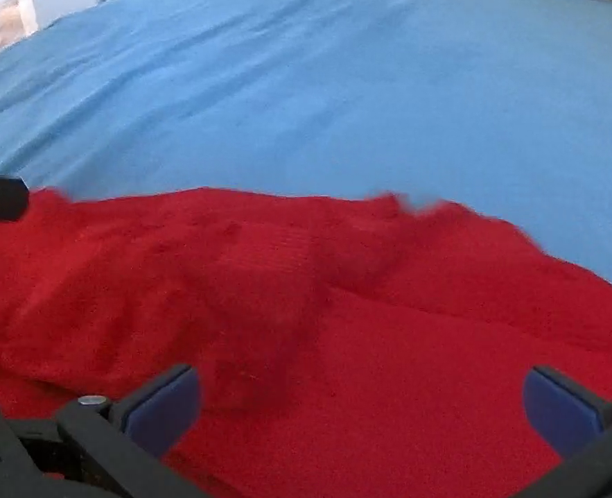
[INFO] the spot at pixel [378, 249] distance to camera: 298 millimeters
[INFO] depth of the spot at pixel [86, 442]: 77 millimeters
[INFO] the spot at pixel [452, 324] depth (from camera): 249 millimeters
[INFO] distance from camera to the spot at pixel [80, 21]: 714 millimeters
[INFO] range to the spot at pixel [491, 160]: 378 millimeters
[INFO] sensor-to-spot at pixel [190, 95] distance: 497 millimeters
